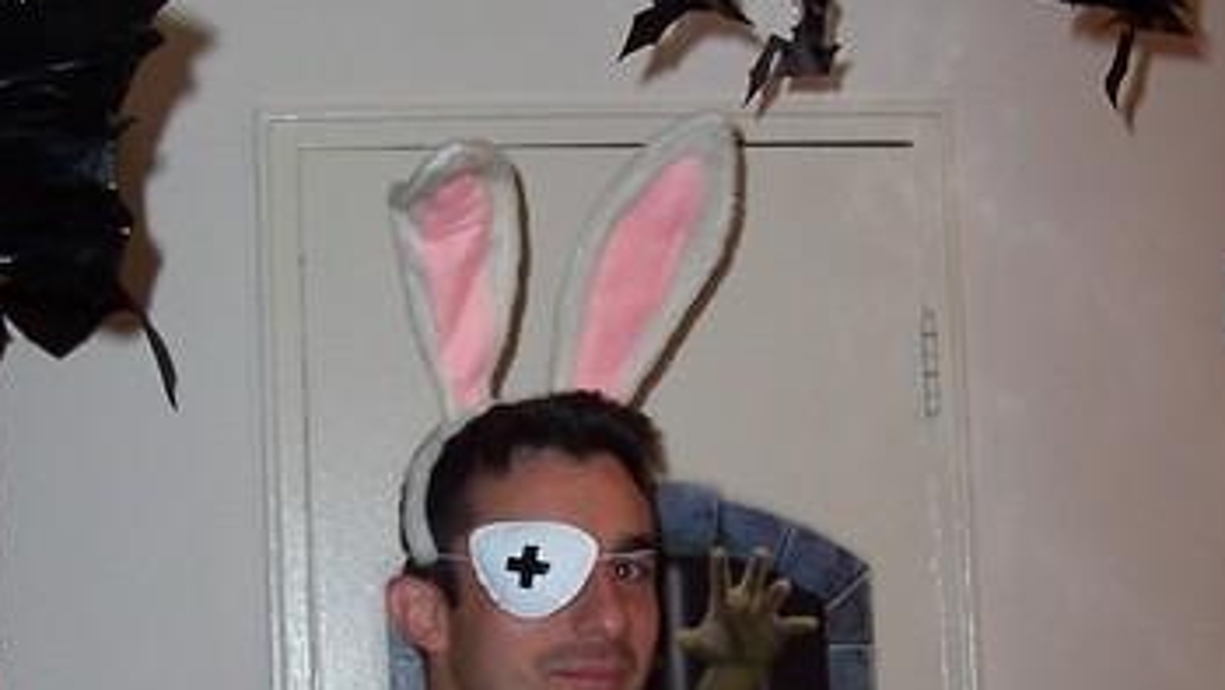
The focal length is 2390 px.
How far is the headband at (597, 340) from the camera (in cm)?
168.0
